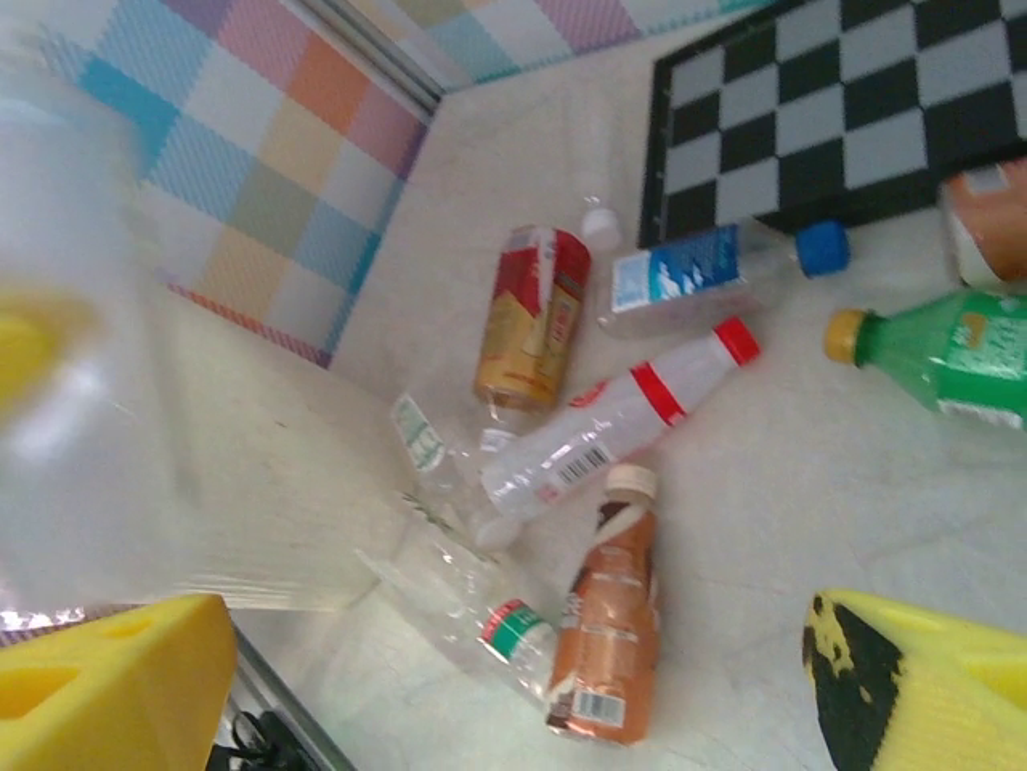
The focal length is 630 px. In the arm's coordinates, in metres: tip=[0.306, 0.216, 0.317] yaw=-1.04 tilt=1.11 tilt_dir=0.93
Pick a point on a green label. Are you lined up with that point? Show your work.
Green label: at (982, 373)
Going straight down, the gripper lands at: (910, 703)
Gap right in the picture: about 0.075 m
Gap up in the picture: about 0.126 m
Picture right, in the arm's axes = (cos(yaw), sin(yaw)) = (cos(-1.04), sin(-1.04)) = (0.506, -0.862)
Picture up, in the arm's axes = (-sin(yaw), cos(yaw)) = (0.862, 0.506)
Move = gap right * picture right + gap up * picture up = 0.075 * (0.506, -0.862) + 0.126 * (0.862, 0.506) = (0.147, -0.001) m
New position = tip + move = (0.306, 0.216) + (0.147, -0.001) = (0.453, 0.215) m
Distance to move = sqrt(0.147^2 + (-0.001)^2) = 0.147 m
Lined up (within 0.02 m)? 0.147 >= 0.02, so no
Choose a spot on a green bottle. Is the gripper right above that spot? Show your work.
Green bottle: at (953, 349)
Going straight down, the gripper lands at: (910, 703)
Gap right in the picture: about 0.069 m
Gap up in the picture: about 0.140 m
Picture right, in the arm's axes = (cos(yaw), sin(yaw)) = (cos(-1.04), sin(-1.04)) = (0.506, -0.862)
Picture up, in the arm's axes = (-sin(yaw), cos(yaw)) = (0.862, 0.506)
Move = gap right * picture right + gap up * picture up = 0.069 * (0.506, -0.862) + 0.140 * (0.862, 0.506) = (0.156, 0.011) m
New position = tip + move = (0.306, 0.216) + (0.156, 0.011) = (0.462, 0.227) m
Distance to move = sqrt(0.156^2 + 0.011^2) = 0.156 m
Lined up (within 0.02 m)? 0.156 >= 0.02, so no
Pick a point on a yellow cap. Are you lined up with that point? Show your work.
Yellow cap: at (843, 328)
Going straight down, the gripper lands at: (910, 703)
Gap right in the picture: about 0.027 m, after correcting for the viewing angle (in raw pixels, the point is left of the landing spot)
Gap up in the picture: about 0.178 m
Picture right, in the arm's axes = (cos(yaw), sin(yaw)) = (cos(-1.04), sin(-1.04)) = (0.506, -0.862)
Picture up, in the arm's axes = (-sin(yaw), cos(yaw)) = (0.862, 0.506)
Move = gap right * picture right + gap up * picture up = 0.027 * (0.506, -0.862) + 0.178 * (0.862, 0.506) = (0.167, 0.067) m
New position = tip + move = (0.306, 0.216) + (0.167, 0.067) = (0.473, 0.283) m
Distance to move = sqrt(0.167^2 + 0.067^2) = 0.180 m
Lined up (within 0.02 m)? 0.180 >= 0.02, so no
